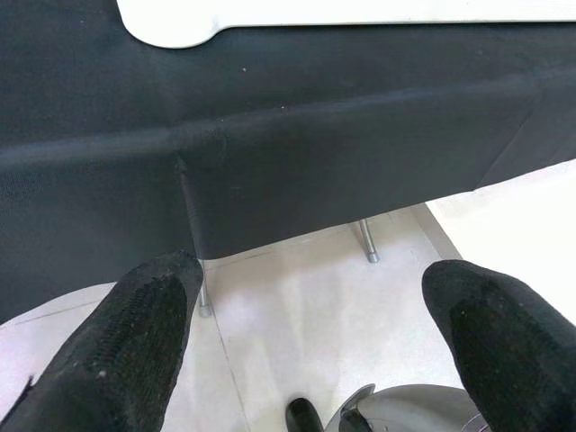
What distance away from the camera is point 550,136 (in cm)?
30.4

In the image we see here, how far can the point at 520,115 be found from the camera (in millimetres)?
264

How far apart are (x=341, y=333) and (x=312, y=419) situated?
0.20m

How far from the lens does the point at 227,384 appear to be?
0.75 meters

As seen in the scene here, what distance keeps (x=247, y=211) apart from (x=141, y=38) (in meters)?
0.11

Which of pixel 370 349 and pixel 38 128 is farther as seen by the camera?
pixel 370 349

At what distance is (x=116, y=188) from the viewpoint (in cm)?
18.3

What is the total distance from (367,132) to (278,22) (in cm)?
8.4

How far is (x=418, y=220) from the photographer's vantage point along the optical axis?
1.06 meters

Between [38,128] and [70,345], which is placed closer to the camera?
[70,345]

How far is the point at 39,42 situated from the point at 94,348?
0.644ft

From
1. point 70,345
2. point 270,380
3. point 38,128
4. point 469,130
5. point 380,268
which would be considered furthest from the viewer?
point 380,268

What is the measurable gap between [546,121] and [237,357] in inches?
27.16

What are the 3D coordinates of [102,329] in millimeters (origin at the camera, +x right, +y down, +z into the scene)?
(-33, 20, 65)

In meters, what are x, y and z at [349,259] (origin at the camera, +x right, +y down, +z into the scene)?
(0.158, 0.109, 0.950)

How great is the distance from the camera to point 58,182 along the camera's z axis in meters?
0.17

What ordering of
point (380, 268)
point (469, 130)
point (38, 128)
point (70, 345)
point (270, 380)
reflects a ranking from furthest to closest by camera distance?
point (380, 268)
point (270, 380)
point (469, 130)
point (38, 128)
point (70, 345)

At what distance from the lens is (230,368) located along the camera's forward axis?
76.2cm

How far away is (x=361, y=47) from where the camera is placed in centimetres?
23.4

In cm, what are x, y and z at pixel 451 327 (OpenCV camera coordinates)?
(3.8, 2.6, 8.5)

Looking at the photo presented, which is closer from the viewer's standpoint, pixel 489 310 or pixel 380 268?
pixel 489 310

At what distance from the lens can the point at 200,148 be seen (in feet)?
0.61

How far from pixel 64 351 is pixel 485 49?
30.1cm
